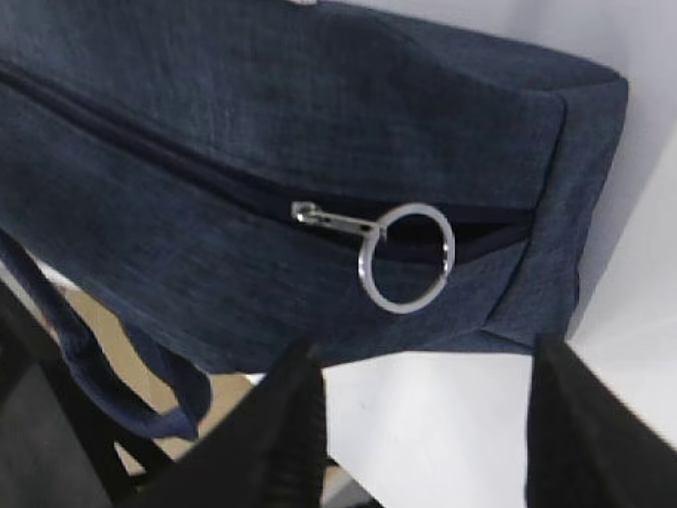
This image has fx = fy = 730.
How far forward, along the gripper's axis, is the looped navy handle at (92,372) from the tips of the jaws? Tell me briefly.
17.0cm forward.

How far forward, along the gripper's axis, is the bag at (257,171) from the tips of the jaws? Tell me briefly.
8.7cm forward.

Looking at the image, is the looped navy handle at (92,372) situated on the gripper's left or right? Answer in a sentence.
I'm going with left.

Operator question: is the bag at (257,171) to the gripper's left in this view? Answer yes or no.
yes

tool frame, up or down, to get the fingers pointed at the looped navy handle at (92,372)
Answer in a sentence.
Shift down.

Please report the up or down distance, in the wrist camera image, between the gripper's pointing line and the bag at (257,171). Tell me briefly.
Should be 0.8cm up.

